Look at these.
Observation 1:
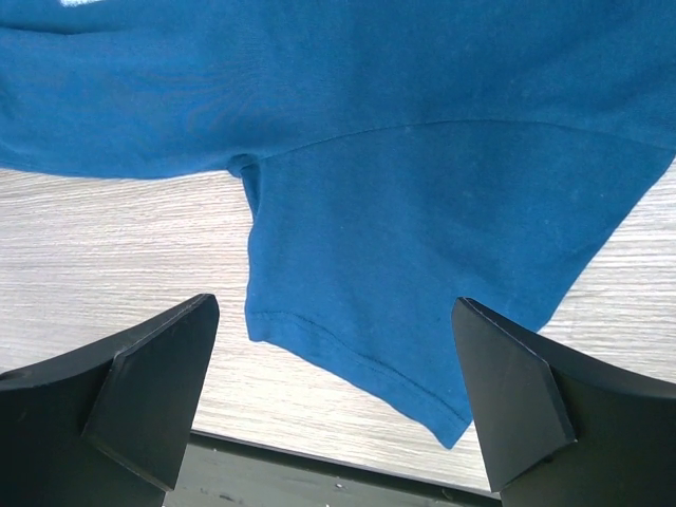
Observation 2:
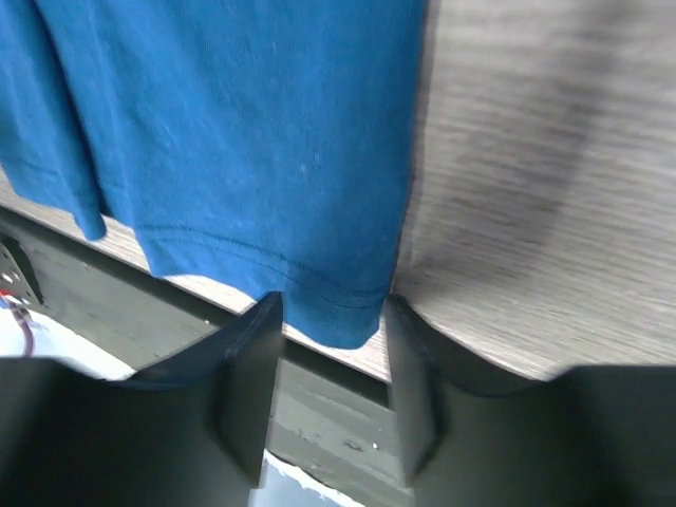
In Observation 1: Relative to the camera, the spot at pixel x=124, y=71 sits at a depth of 25.1 centimeters.
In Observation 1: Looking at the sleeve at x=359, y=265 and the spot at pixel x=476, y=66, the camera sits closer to the spot at pixel x=476, y=66.
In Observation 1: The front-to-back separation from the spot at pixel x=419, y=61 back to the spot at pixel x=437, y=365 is 5.9 centimeters.
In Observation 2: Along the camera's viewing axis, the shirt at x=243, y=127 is 13.8 centimeters out.
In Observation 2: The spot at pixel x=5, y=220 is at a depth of 30.2 centimeters.
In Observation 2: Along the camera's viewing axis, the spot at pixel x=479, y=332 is 14.1 centimeters out.
